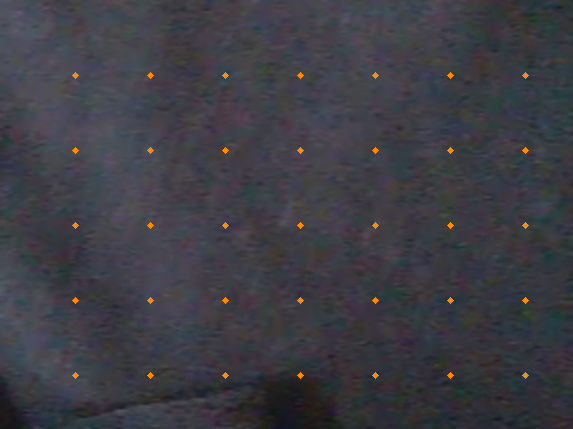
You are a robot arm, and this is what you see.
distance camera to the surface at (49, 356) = 9.9 centimetres
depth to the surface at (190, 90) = 10.2 centimetres
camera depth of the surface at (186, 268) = 10.1 centimetres
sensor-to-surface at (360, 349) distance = 10.2 centimetres
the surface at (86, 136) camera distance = 10.1 centimetres
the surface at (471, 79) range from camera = 10.3 centimetres
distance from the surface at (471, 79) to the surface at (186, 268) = 4.1 centimetres
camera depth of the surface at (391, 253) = 10.3 centimetres
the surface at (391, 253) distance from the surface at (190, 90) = 3.1 centimetres
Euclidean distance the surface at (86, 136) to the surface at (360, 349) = 4.1 centimetres
